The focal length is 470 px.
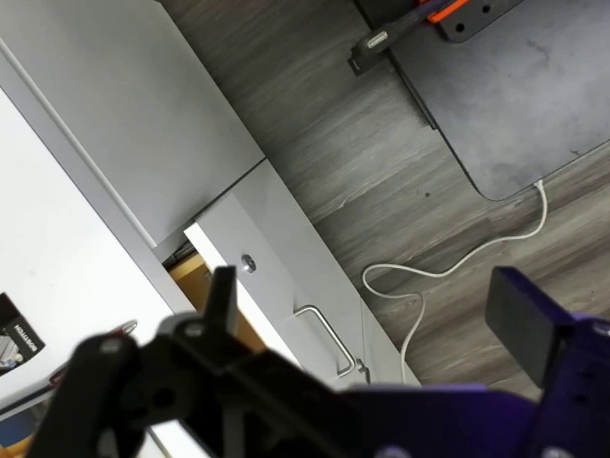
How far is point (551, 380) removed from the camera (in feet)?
0.31

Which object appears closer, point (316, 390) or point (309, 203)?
point (316, 390)

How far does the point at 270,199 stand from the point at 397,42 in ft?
2.05

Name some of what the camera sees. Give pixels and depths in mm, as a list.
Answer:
- book (6, 434): 485 mm
- black table (537, 95): 447 mm

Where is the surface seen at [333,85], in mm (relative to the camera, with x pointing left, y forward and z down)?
(-72, 1225, -374)

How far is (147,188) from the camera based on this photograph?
0.55m

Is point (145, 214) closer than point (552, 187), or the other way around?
point (145, 214)

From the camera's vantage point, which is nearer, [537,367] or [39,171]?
[537,367]

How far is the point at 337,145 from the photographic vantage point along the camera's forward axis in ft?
4.15

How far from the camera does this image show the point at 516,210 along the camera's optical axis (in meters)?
1.30

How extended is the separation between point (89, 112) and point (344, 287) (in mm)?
797

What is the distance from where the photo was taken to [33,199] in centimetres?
44.7

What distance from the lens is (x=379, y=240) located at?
1.33 m

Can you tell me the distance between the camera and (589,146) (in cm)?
45.6

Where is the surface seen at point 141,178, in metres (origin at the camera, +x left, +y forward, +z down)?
(0.199, 0.556, -0.062)

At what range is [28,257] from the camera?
0.47 meters

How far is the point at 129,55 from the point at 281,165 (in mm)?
587

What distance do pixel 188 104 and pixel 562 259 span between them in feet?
3.56
